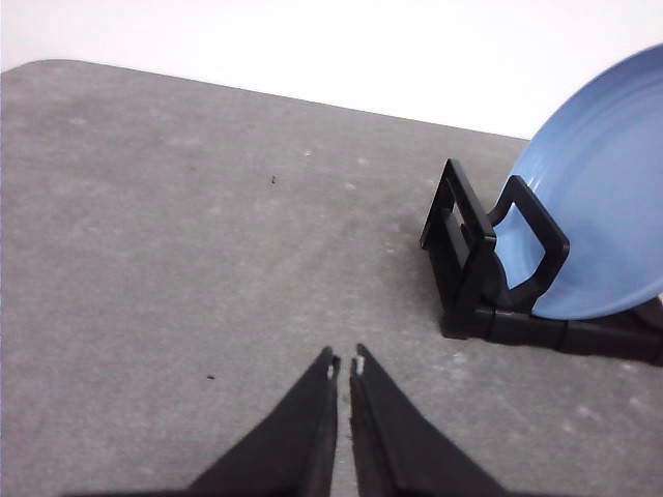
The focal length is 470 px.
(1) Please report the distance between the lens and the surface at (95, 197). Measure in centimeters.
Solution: 38 cm
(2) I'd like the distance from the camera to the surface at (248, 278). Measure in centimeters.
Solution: 33 cm
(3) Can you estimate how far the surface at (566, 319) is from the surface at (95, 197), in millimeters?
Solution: 365 mm
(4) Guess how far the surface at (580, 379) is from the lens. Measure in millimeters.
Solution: 306 mm
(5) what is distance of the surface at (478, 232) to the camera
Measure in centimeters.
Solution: 29 cm
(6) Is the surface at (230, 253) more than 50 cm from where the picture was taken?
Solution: No
